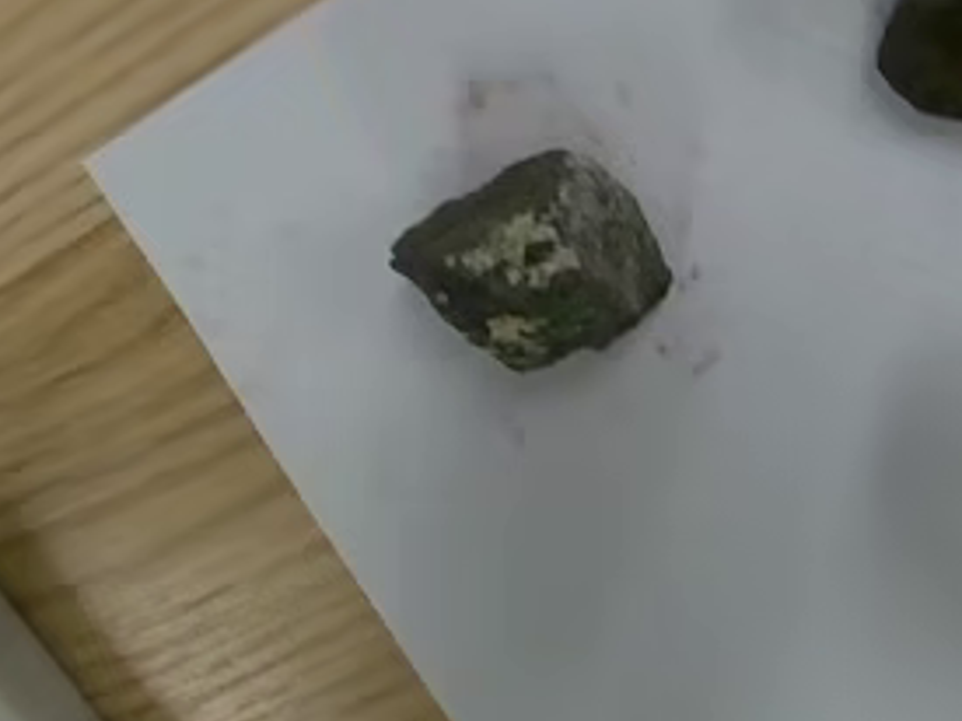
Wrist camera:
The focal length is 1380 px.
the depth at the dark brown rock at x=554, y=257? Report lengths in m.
Estimated at 0.128 m.
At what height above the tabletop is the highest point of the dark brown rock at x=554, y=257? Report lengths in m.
Its top is 0.025 m up.
